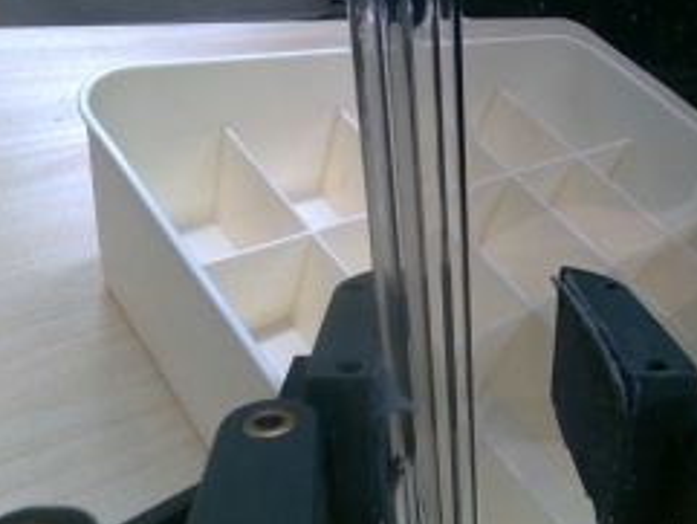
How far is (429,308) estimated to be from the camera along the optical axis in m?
0.078

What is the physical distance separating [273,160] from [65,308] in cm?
10.0

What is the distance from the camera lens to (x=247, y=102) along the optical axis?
0.250 meters

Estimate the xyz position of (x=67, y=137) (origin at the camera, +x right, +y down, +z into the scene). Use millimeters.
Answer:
(-124, -55, 297)

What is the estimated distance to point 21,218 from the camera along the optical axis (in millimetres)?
259

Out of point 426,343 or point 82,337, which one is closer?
point 426,343

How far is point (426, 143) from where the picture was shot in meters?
0.073

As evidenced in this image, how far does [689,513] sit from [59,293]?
0.224 metres

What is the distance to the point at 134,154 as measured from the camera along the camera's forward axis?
231mm

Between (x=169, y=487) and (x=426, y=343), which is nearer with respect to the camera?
(x=426, y=343)

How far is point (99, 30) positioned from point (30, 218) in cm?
14.7

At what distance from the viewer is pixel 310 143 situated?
0.284 metres

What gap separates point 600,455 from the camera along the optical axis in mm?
81

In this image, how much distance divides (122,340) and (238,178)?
0.074 meters

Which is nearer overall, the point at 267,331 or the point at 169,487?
the point at 169,487

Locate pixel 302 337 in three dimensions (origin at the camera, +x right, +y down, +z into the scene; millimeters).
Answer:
(-17, 29, 247)

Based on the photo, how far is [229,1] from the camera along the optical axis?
180.8cm

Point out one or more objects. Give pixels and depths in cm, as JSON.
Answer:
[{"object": "tray", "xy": [143, 224], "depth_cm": 18.4}]
